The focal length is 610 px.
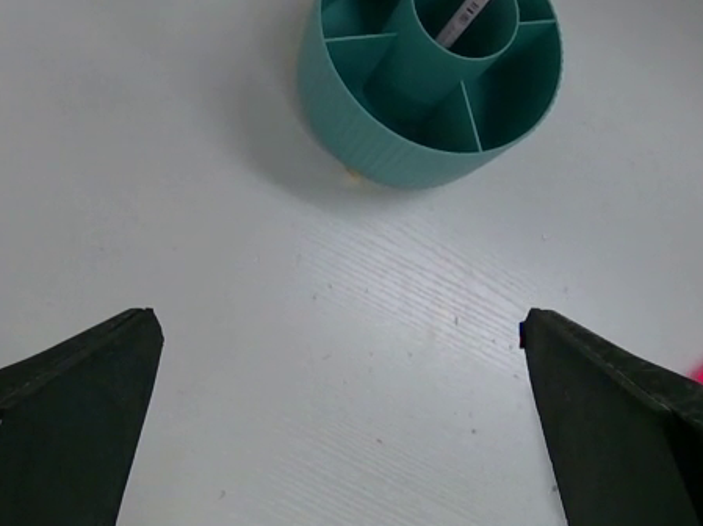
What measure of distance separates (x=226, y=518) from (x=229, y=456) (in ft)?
0.114

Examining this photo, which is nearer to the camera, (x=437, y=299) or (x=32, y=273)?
(x=32, y=273)

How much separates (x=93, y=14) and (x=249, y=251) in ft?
0.585

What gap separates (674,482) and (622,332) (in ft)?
1.303

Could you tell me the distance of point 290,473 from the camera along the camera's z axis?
0.368 metres

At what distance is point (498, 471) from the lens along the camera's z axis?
40.1 centimetres

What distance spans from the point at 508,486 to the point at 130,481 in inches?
9.24

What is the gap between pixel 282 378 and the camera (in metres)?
0.376

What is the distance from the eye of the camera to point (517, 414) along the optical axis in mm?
411

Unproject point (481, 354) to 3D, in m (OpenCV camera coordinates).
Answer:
(0.088, 0.062, 0.412)

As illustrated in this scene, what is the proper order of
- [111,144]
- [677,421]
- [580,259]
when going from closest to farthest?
[677,421], [111,144], [580,259]

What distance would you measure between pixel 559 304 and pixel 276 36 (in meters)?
0.271

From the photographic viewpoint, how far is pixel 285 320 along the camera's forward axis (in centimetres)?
38.2

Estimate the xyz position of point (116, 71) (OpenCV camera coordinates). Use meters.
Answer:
(-0.146, -0.120, 0.382)

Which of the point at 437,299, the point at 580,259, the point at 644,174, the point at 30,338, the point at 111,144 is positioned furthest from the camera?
the point at 644,174

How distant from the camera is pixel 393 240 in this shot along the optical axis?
41.0 centimetres

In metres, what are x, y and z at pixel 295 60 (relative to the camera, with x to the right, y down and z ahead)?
(-0.038, -0.137, 0.414)

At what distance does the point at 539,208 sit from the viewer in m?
0.443

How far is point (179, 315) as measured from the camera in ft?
1.203

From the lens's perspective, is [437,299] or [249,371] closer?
[249,371]

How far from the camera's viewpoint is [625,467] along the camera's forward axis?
94 millimetres

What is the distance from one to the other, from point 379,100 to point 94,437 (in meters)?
0.305

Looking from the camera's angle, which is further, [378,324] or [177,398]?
[378,324]
